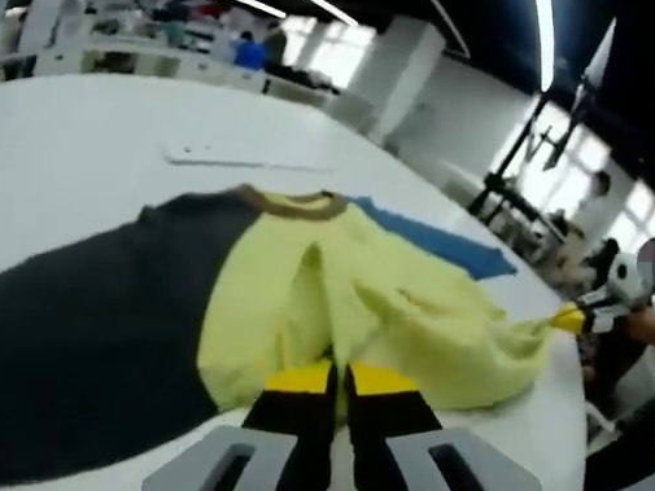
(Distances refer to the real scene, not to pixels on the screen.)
point-to-point distance the point at (178, 279)–the point at (520, 64) ... 4.79 m
the point at (192, 306) range from camera ... 0.14 m
nearer of the point at (424, 135) and the point at (520, 64) ... the point at (520, 64)
the point at (461, 62) depth value ... 3.71 m
the point at (424, 135) / the point at (192, 306) distance ... 4.97 m
estimated depth of the point at (248, 75) ... 1.87 m
the point at (282, 293) observed depth ... 0.18 m
the point at (178, 279) distance to camera ... 0.15 m
